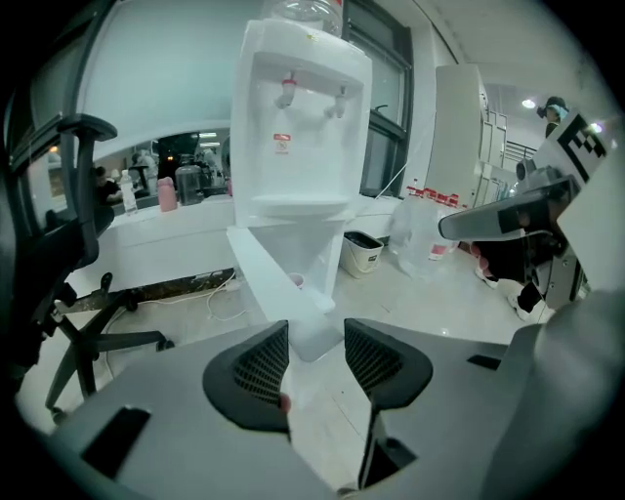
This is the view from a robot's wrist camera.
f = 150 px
Input: Estimate how far from the lens the spot at column 255, row 119 is. Report lengths in cm. Digits only.
Output: 20.7
Input: Can you tell how far the spot at column 245, row 155 is from the camera, in cm? Digits only.
Output: 22.0
Input: Compute the norm of the vector from the spot at column 391, row 245 to the spot at column 255, row 119. Report lengths in cm. Digits only.
Output: 115.4
